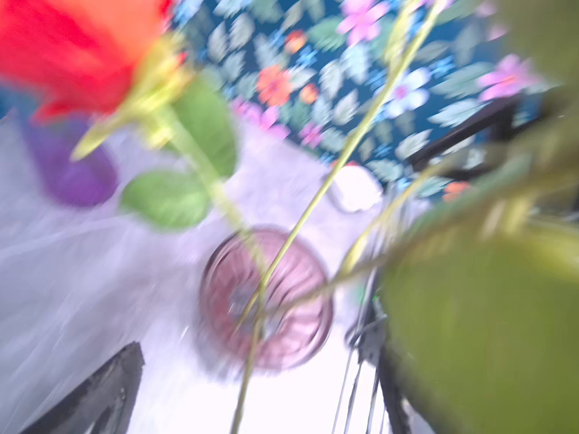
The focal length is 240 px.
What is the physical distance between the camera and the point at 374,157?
24.56 inches

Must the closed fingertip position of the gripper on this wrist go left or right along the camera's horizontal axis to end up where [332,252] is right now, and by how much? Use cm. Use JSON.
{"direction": "right", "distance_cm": 8.9}

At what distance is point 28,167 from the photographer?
1.178 feet

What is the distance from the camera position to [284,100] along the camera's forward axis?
61.0 cm

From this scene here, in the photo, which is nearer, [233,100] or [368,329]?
[368,329]

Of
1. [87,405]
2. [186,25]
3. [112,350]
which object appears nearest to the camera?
[87,405]

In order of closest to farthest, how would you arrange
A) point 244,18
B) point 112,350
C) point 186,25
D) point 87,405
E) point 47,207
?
point 87,405 < point 112,350 < point 47,207 < point 244,18 < point 186,25

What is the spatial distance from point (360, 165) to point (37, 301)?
0.668m

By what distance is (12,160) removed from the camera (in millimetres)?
356

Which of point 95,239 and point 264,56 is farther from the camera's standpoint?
point 264,56

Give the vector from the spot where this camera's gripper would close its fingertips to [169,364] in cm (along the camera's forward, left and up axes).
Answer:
(20.3, 14.4, -12.7)

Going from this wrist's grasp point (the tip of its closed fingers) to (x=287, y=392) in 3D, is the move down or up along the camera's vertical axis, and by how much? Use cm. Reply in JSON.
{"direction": "down", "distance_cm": 17.0}

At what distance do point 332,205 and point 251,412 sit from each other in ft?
1.218

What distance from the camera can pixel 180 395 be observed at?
0.935 feet

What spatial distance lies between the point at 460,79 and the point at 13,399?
2.521ft

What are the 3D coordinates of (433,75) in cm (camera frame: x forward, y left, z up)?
(47.9, -25.8, 24.2)

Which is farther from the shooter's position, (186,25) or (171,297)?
(186,25)

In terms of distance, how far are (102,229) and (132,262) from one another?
0.240 feet

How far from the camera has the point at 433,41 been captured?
448mm

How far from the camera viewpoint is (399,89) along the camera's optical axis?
0.513 metres

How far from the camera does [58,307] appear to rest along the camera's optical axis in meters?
0.283

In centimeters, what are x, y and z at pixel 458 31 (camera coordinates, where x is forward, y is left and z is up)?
(42.9, -26.9, 28.0)

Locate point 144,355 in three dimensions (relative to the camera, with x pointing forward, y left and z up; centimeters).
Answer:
(29.1, 18.7, -16.7)

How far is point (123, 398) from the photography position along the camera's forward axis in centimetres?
7.5

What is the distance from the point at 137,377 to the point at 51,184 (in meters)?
0.370

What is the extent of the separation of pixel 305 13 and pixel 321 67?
94 mm

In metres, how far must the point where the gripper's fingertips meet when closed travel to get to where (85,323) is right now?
0.328
